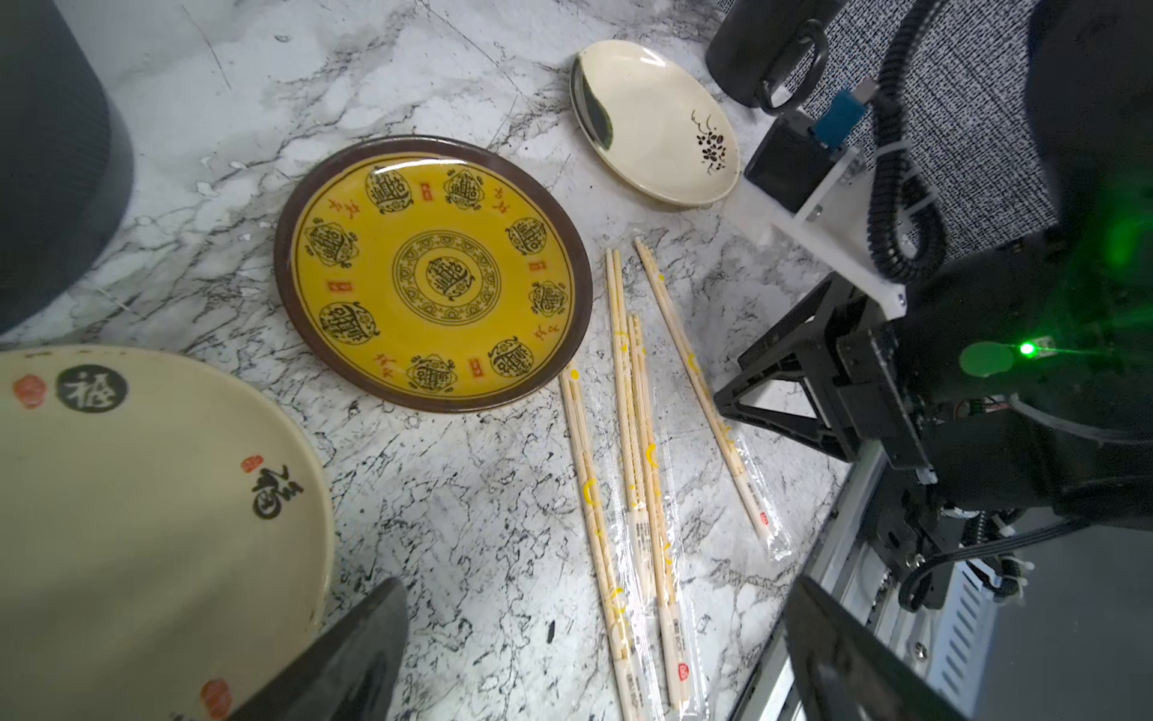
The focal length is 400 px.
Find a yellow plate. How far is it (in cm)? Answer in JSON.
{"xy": [434, 279], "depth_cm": 20.7}
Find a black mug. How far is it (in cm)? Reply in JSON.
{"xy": [766, 33], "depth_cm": 34.6}
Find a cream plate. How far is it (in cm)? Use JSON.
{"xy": [166, 512], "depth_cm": 14.0}
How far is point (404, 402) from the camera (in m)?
0.17
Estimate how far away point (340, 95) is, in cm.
22.4
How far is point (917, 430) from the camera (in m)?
0.17
